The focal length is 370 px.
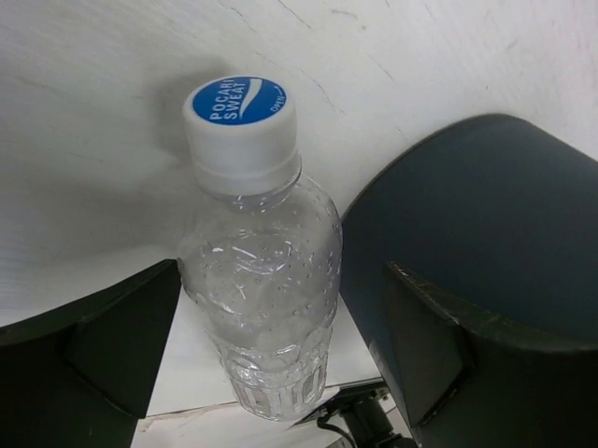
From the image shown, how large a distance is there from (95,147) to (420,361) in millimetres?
120

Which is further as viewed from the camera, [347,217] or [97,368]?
[347,217]

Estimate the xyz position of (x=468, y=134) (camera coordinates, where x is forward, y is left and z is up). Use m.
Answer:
(0.182, -0.088, 0.046)

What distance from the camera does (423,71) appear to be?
154 millimetres

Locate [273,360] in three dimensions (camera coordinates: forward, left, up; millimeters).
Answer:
(153, 8, -56)

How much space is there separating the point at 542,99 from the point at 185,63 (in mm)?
200

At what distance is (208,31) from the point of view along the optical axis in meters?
0.108

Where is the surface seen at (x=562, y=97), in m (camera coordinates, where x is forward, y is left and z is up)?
(0.213, -0.159, 0.076)

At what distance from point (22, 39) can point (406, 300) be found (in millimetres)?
127

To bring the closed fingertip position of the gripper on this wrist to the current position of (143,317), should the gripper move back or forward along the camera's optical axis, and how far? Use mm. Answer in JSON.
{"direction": "back", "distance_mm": 36}

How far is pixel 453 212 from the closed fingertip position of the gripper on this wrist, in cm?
8.2

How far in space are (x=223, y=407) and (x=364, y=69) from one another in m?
0.334

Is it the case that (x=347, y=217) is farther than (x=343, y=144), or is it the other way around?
(x=347, y=217)

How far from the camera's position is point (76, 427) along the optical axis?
3.18 inches

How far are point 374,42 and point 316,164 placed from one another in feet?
0.182

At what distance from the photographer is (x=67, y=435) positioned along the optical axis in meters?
0.080

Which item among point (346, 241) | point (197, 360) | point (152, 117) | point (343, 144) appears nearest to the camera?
point (152, 117)

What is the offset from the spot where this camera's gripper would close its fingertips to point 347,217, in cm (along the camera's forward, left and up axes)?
(5.6, -3.6, 2.3)

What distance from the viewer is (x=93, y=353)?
8.6 centimetres

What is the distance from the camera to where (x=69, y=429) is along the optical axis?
79 mm

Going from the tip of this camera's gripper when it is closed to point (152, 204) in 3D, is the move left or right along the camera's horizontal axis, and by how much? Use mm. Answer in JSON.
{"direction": "left", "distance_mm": 50}

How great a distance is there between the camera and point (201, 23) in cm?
10.6

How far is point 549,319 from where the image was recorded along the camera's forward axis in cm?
12.5

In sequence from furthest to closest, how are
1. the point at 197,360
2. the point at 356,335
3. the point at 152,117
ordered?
the point at 356,335, the point at 197,360, the point at 152,117

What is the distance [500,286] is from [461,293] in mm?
15

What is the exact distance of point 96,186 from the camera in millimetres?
129
